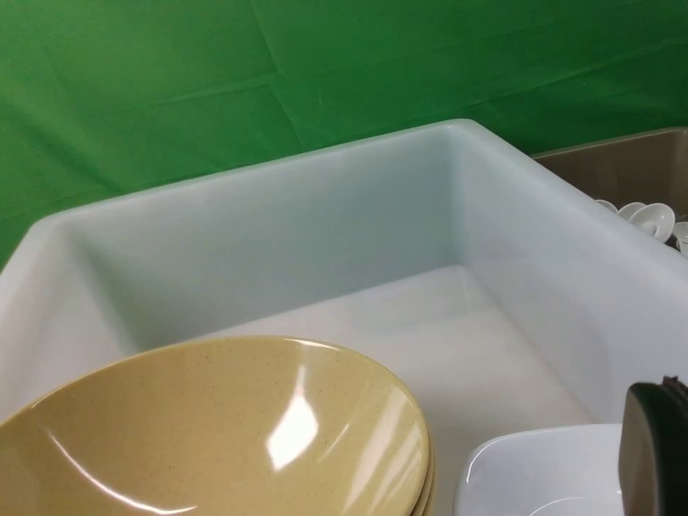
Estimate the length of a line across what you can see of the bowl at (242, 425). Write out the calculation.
Real size ≈ 21.8 cm
Edge pixels: (1, 426), (426, 426)
Size in the image = 426 - 1 = 425 px
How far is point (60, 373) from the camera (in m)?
0.464
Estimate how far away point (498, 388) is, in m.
0.501
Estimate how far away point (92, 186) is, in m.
0.630
